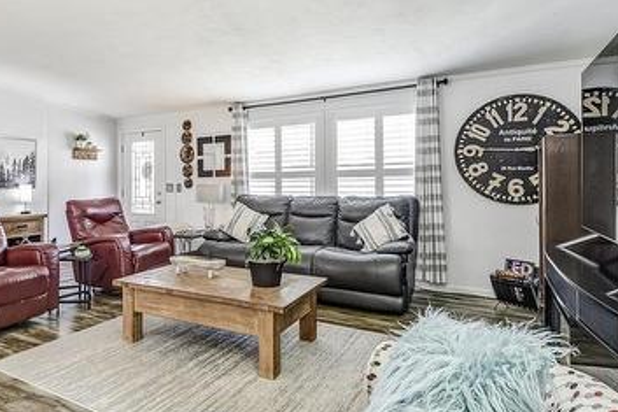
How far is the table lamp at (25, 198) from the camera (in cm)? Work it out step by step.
Opposite edges: (25, 184), (25, 213)
Real size ≈ 38.5 cm
Size in pixels = 213 - 184 = 29 px
Focal length ≈ 410 px
Distance from the camera = focal length × real size / size in pixels = 410 × 38.5 / 29 = 544.3 cm
